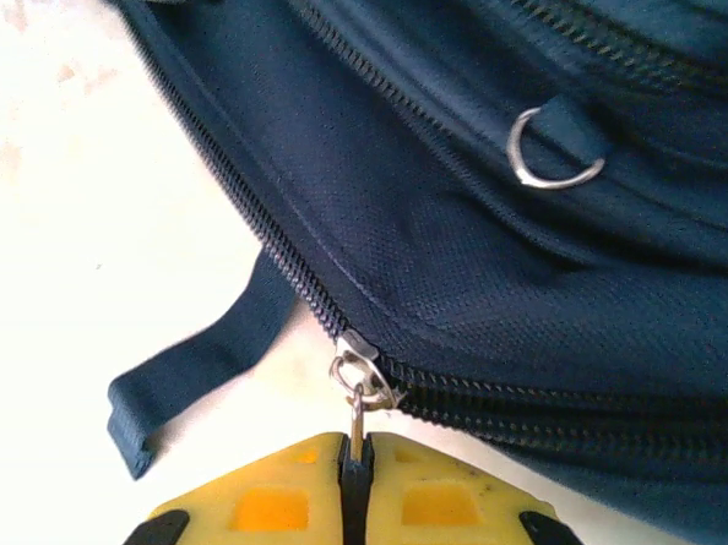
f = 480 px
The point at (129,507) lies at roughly 185 millimetres from the camera.
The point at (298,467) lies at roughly 76 millimetres from the camera.
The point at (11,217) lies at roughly 238 millimetres from the camera.
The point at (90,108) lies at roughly 234 millimetres from the camera.
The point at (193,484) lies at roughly 178 millimetres from the camera.
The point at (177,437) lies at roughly 184 millimetres from the camera.
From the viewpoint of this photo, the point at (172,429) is 185 millimetres away.
